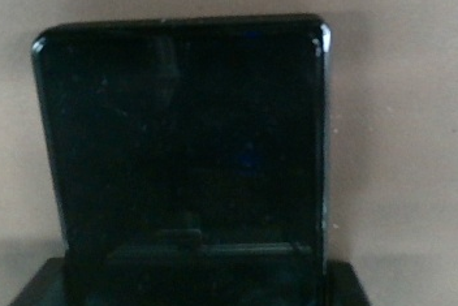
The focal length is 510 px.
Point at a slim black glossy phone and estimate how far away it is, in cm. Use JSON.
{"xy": [184, 125], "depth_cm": 11.8}
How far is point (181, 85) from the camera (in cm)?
11.5
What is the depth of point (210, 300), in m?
0.131
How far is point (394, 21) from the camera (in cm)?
12.4
